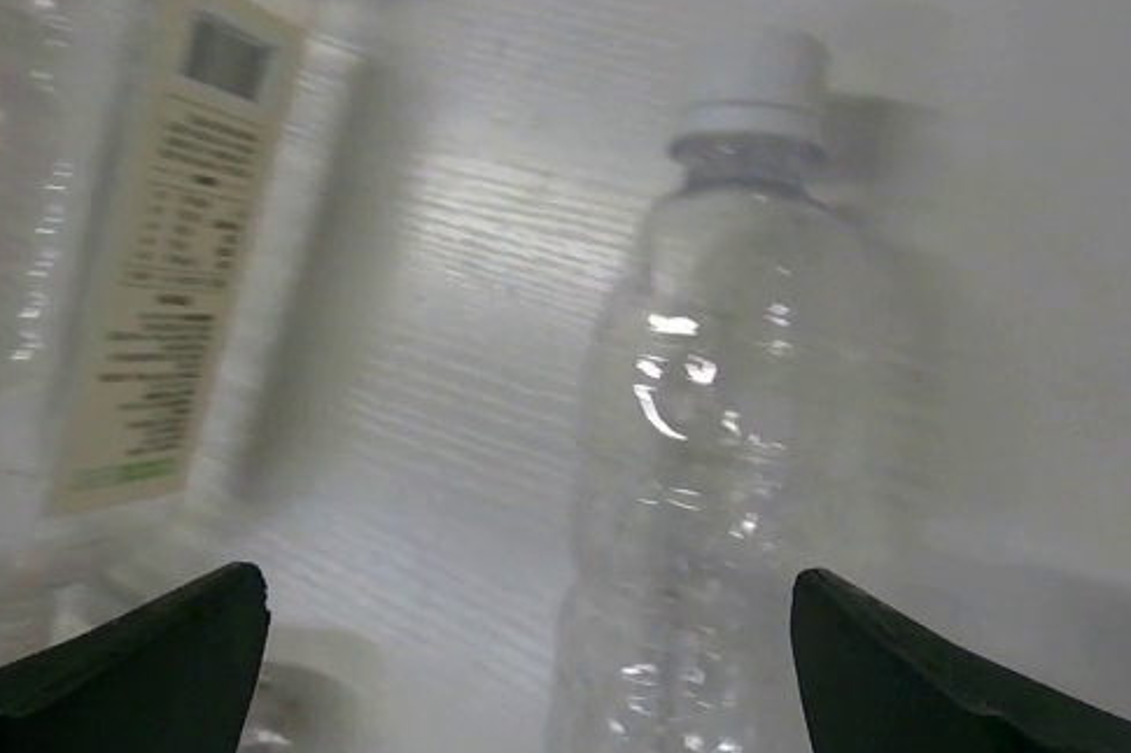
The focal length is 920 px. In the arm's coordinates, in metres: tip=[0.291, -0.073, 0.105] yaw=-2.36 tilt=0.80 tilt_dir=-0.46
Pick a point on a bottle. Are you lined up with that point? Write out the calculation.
Bottle: at (728, 423)
Where the gripper would land if lowered straight down: (657, 498)
Offset right in the image ≈ 0.019 m
Offset up in the image ≈ 0.021 m
Image right, in the arm's axes = (cos(yaw), sin(yaw)) = (cos(-2.36), sin(-2.36)) = (-0.710, -0.704)
Image up, in the arm's axes = (-sin(yaw), cos(yaw)) = (0.704, -0.710)
Move = offset right * image right + offset up * image up = 0.019 * (-0.710, -0.704) + 0.021 * (0.704, -0.710) = (0.001, -0.028) m
Target = tip + move = (0.291, -0.073) + (0.001, -0.028) = (0.292, -0.101) m
Length of the move = sqrt(0.001^2 + (-0.028)^2) = 0.028 m
Lined up (within 0.02 m)? 0.028 >= 0.02, so no
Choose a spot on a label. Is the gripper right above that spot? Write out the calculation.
Label: at (199, 155)
Where the gripper would land if lowered straight down: (657, 498)
Offset right in the image ≈ -0.109 m
Offset up in the image ≈ 0.087 m
Image right, in the arm's axes = (cos(yaw), sin(yaw)) = (cos(-2.36), sin(-2.36)) = (-0.710, -0.704)
Image up, in the arm's axes = (-sin(yaw), cos(yaw)) = (0.704, -0.710)
Move = offset right * image right + offset up * image up = -0.109 * (-0.710, -0.704) + 0.087 * (0.704, -0.710) = (0.139, 0.015) m
Target = tip + move = (0.291, -0.073) + (0.139, 0.015) = (0.430, -0.058) m
Length of the move = sqrt(0.139^2 + 0.015^2) = 0.140 m
Lined up (within 0.02 m)? 0.140 >= 0.02, so no
